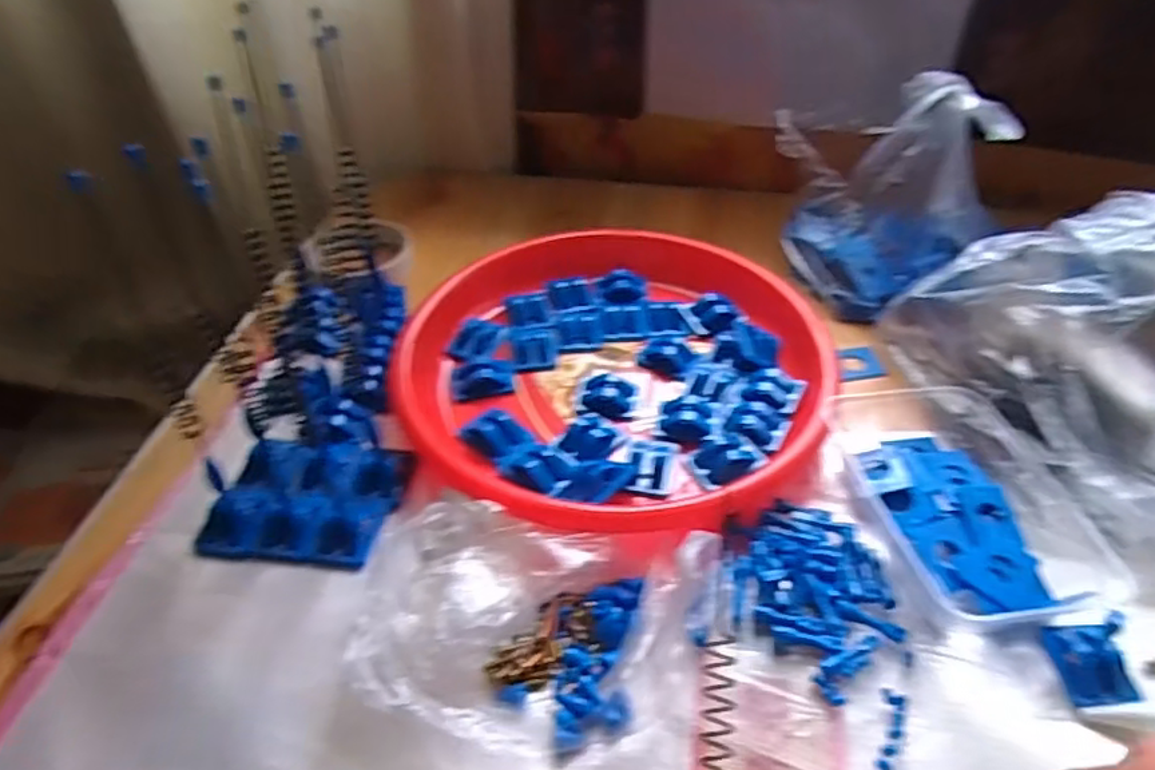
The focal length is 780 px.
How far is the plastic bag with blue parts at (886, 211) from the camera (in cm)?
60.9
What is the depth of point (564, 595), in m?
0.379
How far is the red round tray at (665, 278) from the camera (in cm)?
56.2
